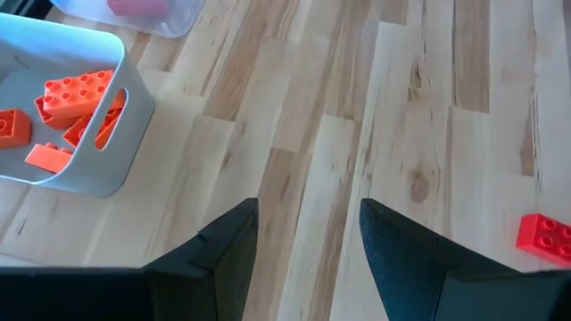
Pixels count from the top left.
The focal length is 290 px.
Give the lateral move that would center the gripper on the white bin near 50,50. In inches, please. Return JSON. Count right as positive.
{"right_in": -9.9}
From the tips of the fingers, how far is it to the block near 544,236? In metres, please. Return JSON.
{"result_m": 0.252}
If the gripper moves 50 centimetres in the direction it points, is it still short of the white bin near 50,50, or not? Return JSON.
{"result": false}
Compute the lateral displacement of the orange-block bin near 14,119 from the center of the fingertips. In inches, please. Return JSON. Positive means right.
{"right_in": -11.0}
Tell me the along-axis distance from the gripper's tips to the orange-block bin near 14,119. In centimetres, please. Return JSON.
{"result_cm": 18.2}
